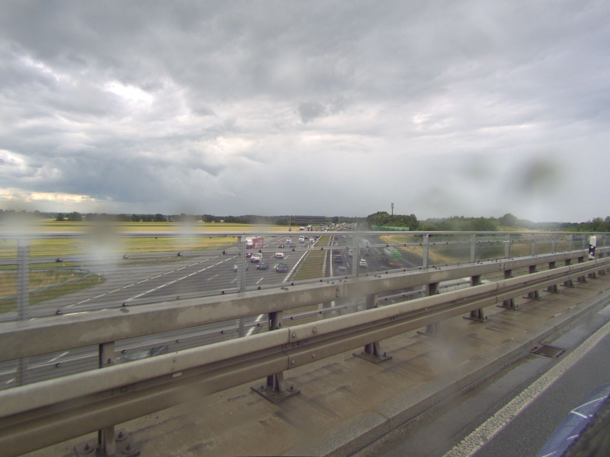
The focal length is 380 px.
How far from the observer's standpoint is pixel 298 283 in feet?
163

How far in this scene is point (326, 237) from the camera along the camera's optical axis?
4985 millimetres

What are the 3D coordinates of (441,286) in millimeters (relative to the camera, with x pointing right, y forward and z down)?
(2494, 7158, 1025)

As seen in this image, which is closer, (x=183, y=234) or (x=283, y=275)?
(x=183, y=234)

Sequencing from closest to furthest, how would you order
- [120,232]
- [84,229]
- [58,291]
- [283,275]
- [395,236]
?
[84,229] < [120,232] < [395,236] < [58,291] < [283,275]

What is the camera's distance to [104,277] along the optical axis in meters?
51.6

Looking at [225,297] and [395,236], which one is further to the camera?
[225,297]

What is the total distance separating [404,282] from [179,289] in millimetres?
27619

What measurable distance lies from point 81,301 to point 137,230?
4085 centimetres

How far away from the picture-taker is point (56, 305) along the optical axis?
115ft

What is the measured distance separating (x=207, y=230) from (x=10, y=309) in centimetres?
4025

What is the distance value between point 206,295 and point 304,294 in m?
11.5

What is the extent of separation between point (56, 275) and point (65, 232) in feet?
197

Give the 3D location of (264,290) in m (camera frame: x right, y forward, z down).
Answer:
(-5.28, 48.29, 7.66)

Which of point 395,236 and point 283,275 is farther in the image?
point 283,275

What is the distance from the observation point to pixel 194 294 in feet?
143

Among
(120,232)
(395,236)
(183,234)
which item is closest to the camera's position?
(120,232)

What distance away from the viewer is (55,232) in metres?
2.82

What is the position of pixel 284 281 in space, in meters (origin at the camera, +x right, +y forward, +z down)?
(-3.17, 56.24, 7.61)

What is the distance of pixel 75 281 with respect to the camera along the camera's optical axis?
4860 centimetres

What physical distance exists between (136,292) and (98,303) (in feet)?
20.2

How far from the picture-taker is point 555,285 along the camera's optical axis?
874cm

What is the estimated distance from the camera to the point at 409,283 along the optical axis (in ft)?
154
